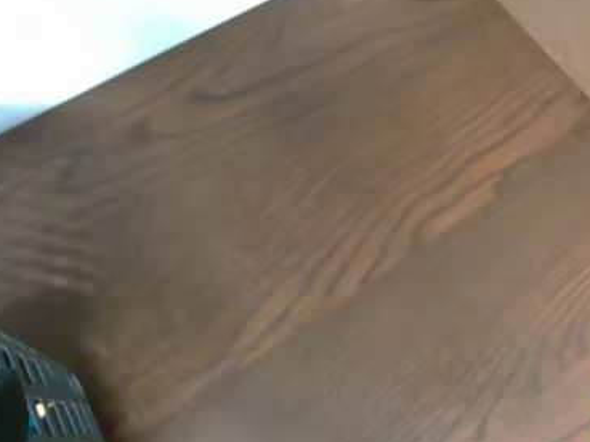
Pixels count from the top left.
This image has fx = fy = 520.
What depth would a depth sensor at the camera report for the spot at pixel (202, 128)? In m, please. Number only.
0.586
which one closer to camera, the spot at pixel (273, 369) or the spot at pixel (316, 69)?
spot at pixel (273, 369)
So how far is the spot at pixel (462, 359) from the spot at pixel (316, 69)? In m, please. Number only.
0.360
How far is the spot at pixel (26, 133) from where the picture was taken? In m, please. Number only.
0.585
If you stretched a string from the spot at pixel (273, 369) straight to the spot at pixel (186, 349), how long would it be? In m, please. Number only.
0.086
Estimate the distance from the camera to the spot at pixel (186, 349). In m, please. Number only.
0.507
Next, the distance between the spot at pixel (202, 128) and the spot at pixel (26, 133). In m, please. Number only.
0.193
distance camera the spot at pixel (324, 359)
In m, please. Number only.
0.502
